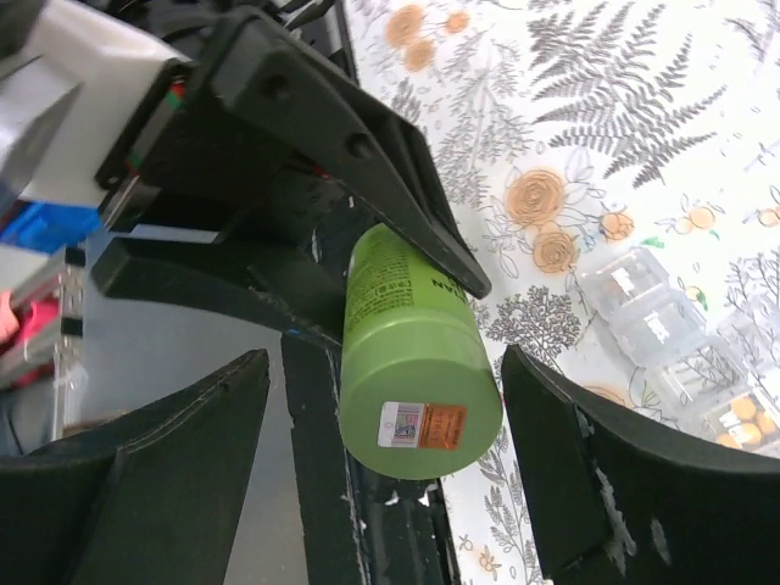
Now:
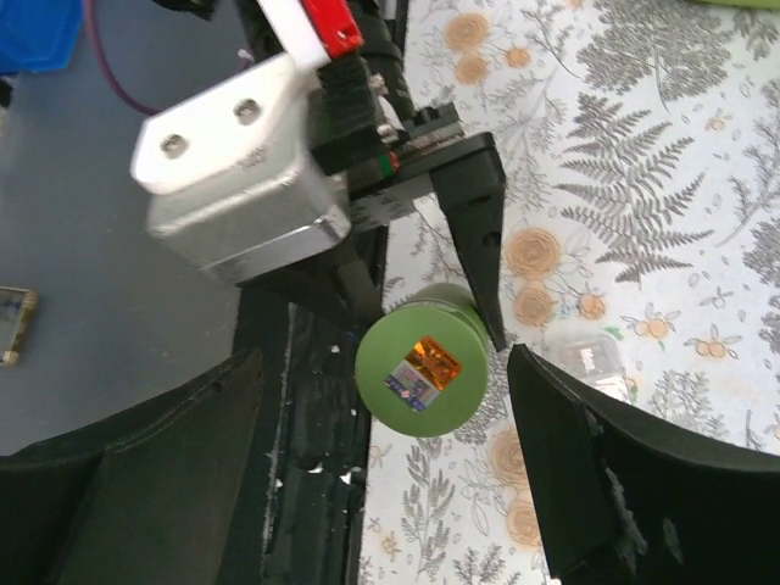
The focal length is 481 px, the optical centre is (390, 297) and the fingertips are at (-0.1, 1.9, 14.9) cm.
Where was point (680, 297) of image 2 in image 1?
[716, 173]
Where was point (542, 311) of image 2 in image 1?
[565, 252]
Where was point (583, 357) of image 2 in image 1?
[618, 280]
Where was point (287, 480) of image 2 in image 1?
[369, 520]
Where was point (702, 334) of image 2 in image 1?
[761, 202]
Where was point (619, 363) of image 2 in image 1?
[671, 274]
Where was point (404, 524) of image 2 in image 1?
[495, 534]
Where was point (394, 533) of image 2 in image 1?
[487, 546]
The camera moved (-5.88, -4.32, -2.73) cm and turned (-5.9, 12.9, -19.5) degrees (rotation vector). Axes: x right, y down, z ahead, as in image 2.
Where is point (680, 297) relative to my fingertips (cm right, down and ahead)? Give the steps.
Same point in image 1: (716, 173)
Lens distortion: small
Without the rotation = (716, 173) rotated by (5.9, -12.9, 19.5) degrees = (610, 226)
Shift in y = 226 - 297 = -71 px
Pixels from centre = 226 - 297 = -71 px
Depth = (focal length * move down - pixels from centre * move ahead) / shift = (481 * (-4.32) - (-71) * (-2.73)) / (-71) = (-2077.92 - 193.83) / (-71) = -2271.75 / (-71) = 32.0 cm
Right of the camera ≈ 19.6 cm
Down from the camera ≈ 0.0 cm
From the fingertips = (right, down, depth) - fingertips = (19.6, 0.0, 32.0) - (-0.1, 1.9, 14.9) = (19.7, -1.9, 17.1) cm
If I closed now, would that point be between the fingertips? no
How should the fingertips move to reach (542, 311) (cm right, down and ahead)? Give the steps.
Same point in image 1: (565, 252)
Lens distortion: small
Without the rotation = (565, 252) rotated by (5.9, -12.9, 19.5) degrees = (465, 247)
Shift in x = 465 - 542 = -77 px
Pixels from centre = 465 - 390 = 75 px
Depth = (focal length * move right - pixels from centre * move ahead) / shift = (481 * (-5.88) - 75 * (-2.73)) / (-77) = (-2828.28 - (-204.75)) / (-77) = -2623.53 / (-77) = 34.1 cm
Right of the camera = (x - centre x) * depth / focal length = (542 - 390) * 34.1 / 481 = 10.8 cm
Down from the camera = (y - centre y) * depth / focal length = (311 - 297) * 34.1 / 481 = 1.0 cm
From the fingertips = (right, down, depth) - fingertips = (10.8, 1.0, 34.1) - (-0.1, 1.9, 14.9) = (10.9, -0.9, 19.2) cm
If I closed now, would that point be between the fingertips? no
